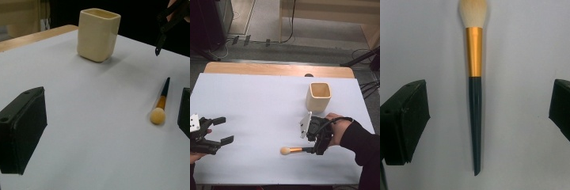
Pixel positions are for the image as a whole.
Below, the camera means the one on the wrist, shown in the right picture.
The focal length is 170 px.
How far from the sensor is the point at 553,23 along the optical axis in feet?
0.573

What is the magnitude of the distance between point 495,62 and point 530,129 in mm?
80

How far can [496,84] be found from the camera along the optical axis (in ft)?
0.583

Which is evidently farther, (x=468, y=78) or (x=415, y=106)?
(x=468, y=78)

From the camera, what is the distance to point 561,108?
0.296 ft

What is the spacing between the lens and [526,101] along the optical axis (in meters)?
0.181

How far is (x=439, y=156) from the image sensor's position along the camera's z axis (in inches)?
7.14

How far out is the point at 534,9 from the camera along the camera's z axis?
17.3cm

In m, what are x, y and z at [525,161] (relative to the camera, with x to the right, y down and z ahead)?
(0.056, 0.072, 0.187)

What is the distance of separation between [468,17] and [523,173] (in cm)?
17.1

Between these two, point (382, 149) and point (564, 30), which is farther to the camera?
point (564, 30)

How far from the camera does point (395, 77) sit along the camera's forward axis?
17.2 centimetres

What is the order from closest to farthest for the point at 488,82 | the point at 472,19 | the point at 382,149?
the point at 382,149, the point at 472,19, the point at 488,82

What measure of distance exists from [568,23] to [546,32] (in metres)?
0.025

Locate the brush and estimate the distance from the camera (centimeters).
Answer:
(475, 75), 16.4 centimeters

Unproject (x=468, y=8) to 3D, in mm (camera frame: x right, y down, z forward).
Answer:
(-5, -78, 153)

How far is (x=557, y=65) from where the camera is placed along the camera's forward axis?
0.179m

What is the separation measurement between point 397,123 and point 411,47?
0.398 feet
